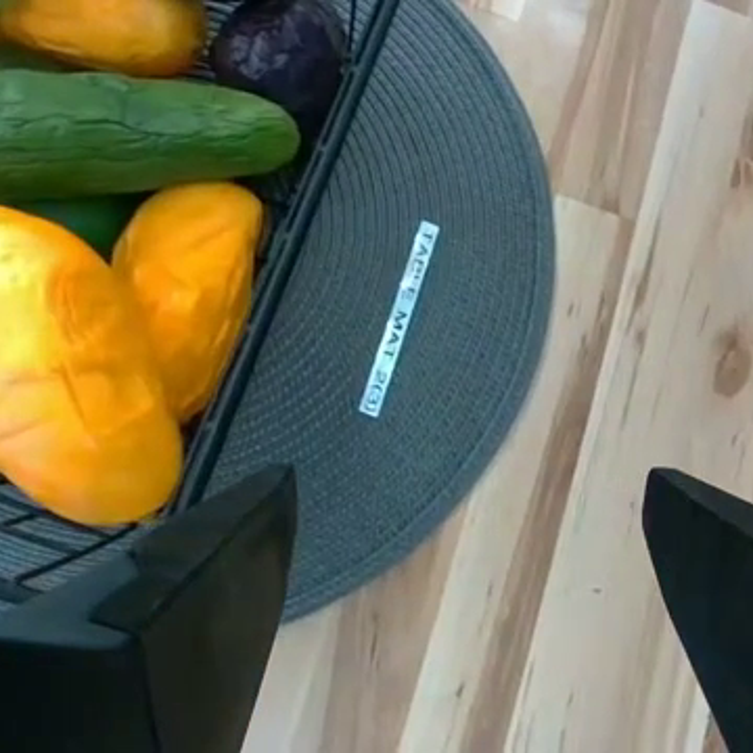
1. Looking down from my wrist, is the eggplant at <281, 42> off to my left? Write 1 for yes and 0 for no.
1
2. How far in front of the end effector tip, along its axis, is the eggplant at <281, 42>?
Only counting the approach direction, the eggplant at <281, 42> is forward of the fingertip plane by 7.9 inches.
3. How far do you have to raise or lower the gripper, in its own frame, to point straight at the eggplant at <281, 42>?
In gripper coordinates, the vertical correction needed to align with the eggplant at <281, 42> is 3.6 inches up.
